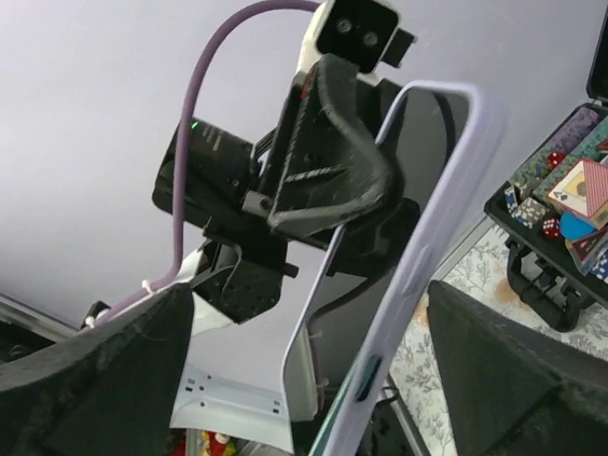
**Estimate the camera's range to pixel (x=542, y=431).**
Somewhere near 7.2 cm.

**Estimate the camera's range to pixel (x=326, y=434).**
Somewhere near 15.9 cm.

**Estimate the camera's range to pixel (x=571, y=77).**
Somewhere near 77.5 cm.

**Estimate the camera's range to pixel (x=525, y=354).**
Somewhere near 8.4 cm.

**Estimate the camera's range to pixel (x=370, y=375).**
Somewhere near 15.0 cm.

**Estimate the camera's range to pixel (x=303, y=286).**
Somewhere near 85.4 cm.

